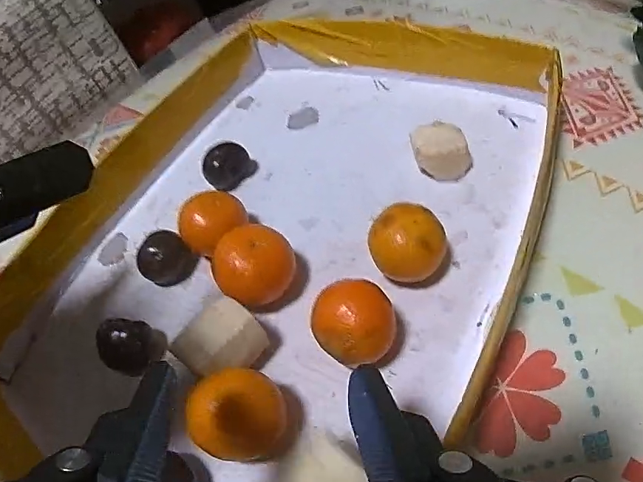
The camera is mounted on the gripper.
Query: Where should a robot be, left or right of the banana chunk near <441, 146>, to push it away from the side edge of the picture it's nearest?
Result: right
Query: Which side edge of the frame is the banana chunk near <441, 146> closest to: right or left?
Result: right
